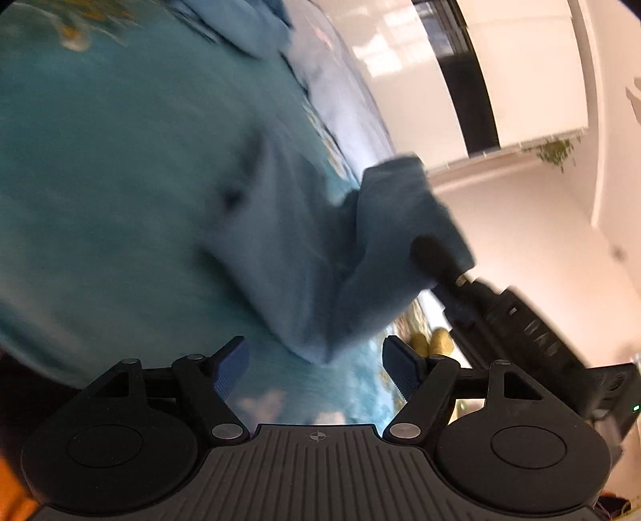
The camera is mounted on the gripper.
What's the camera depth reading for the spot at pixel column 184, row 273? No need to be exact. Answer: Looks like 15 cm.
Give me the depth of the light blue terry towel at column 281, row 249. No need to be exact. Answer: 23 cm from the camera.
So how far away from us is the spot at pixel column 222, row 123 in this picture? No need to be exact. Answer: Estimated at 21 cm.
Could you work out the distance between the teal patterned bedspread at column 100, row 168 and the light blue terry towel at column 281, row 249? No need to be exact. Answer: Straight line: 15 cm.
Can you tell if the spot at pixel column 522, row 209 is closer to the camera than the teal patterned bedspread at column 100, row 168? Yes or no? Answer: No.
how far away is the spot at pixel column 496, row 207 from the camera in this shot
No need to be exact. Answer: Depth: 297 cm.
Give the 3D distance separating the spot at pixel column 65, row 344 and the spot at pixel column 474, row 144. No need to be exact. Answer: It comes to 243 cm.
